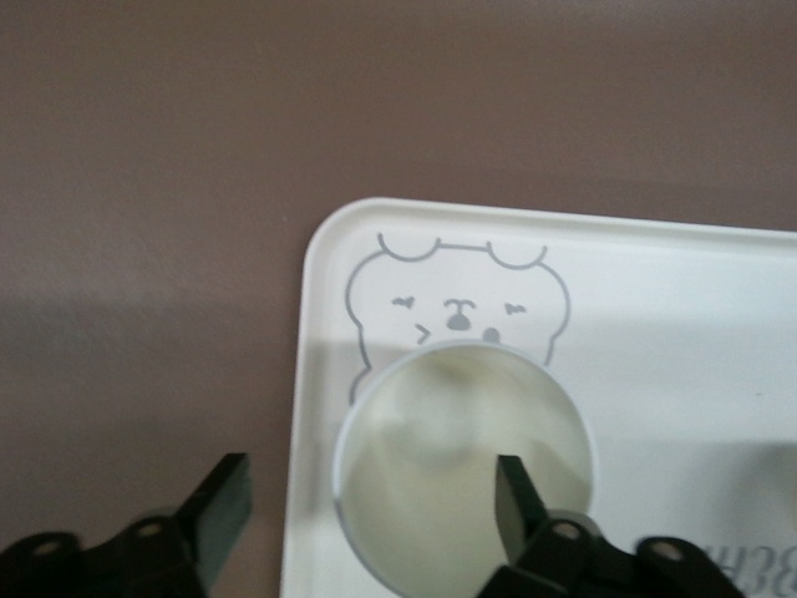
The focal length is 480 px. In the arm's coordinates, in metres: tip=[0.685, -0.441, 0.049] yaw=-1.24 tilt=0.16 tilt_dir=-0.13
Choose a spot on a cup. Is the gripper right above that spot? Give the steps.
Cup: pixel (427, 429)
Where the gripper would land: (372, 486)
Gap right in the image ≈ 0.024 m
Gap up in the image ≈ 0.011 m
Image right, in the arm's axes = (cos(yaw), sin(yaw)) = (cos(-1.24), sin(-1.24)) = (0.325, -0.946)
Image up, in the arm's axes = (-sin(yaw), cos(yaw)) = (0.946, 0.325)
Move = gap right × image right + gap up × image up = 0.024 × (0.325, -0.946) + 0.011 × (0.946, 0.325) = (0.018, -0.019) m
Goal = tip + move = (0.685, -0.441) + (0.018, -0.019) = (0.703, -0.460) m
Length of the move = √(0.018² + (-0.019)²) = 0.026 m
Lined up (within 0.02 m)? 0.026 ≥ 0.02, so no
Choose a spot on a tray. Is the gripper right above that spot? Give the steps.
Tray: pixel (663, 323)
Where the gripper would land: (372, 486)
Gap right in the image ≈ 0.136 m
Gap up in the image ≈ 0.055 m
Image right, in the arm's axes = (cos(yaw), sin(yaw)) = (cos(-1.24), sin(-1.24)) = (0.325, -0.946)
Image up, in the arm's axes = (-sin(yaw), cos(yaw)) = (0.946, 0.325)
Move = gap right × image right + gap up × image up = 0.136 × (0.325, -0.946) + 0.055 × (0.946, 0.325) = (0.096, -0.111) m
Goal = tip + move = (0.685, -0.441) + (0.096, -0.111) = (0.781, -0.552) m
Length of the move = √(0.096² + (-0.111)²) = 0.147 m
Lined up (within 0.02 m)? 0.147 ≥ 0.02, so no
